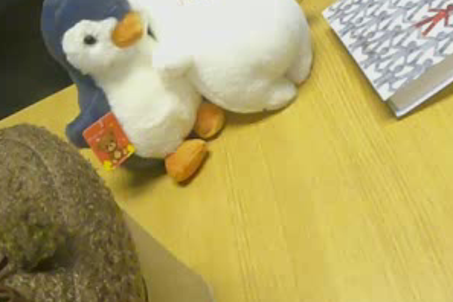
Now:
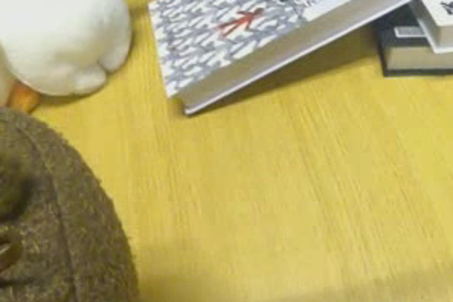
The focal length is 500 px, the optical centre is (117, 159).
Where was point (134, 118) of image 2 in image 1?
[339, 127]
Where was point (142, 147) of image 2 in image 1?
[355, 155]
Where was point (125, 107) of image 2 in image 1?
[326, 117]
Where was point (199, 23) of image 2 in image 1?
[389, 25]
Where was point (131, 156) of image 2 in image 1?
[356, 167]
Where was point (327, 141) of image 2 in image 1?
out of view
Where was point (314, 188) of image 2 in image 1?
out of view
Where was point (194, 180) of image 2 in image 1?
[431, 184]
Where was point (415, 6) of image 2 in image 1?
out of view
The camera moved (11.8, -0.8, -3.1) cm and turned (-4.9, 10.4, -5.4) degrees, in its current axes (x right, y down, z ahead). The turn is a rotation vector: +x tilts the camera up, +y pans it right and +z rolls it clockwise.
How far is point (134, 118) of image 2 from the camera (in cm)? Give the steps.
In image 1: (339, 127)
Lens distortion: too large to triangulate
Depth by eye ≈ 48.7 cm
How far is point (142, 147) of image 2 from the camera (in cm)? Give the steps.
In image 1: (355, 155)
Lens distortion: too large to triangulate
Depth by eye ≈ 46.3 cm
